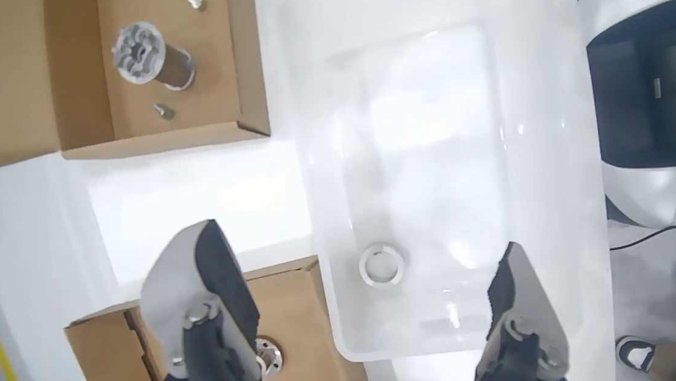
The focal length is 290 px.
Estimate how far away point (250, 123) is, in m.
0.276
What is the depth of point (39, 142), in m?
0.273
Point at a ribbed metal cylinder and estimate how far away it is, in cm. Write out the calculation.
Position in the image: (145, 55)
Opposite edges: (135, 84), (166, 44)
Size in the image = √((166 - 135)² + (84 - 44)²) = 51 px
Actual size ≈ 5.0 cm
Distance from the camera = focal length × actual size / size in the image = 290 × 5.0 / 51 = 28.4 cm
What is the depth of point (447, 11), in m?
0.276
